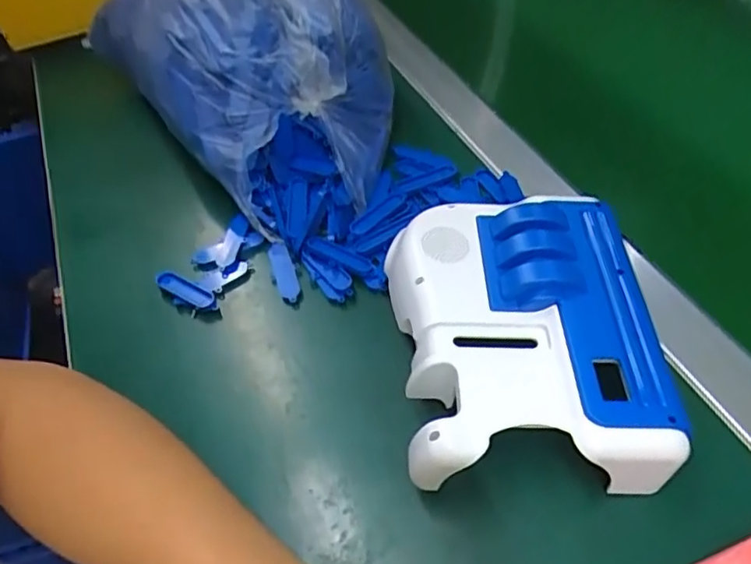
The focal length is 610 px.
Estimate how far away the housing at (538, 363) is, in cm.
34.6
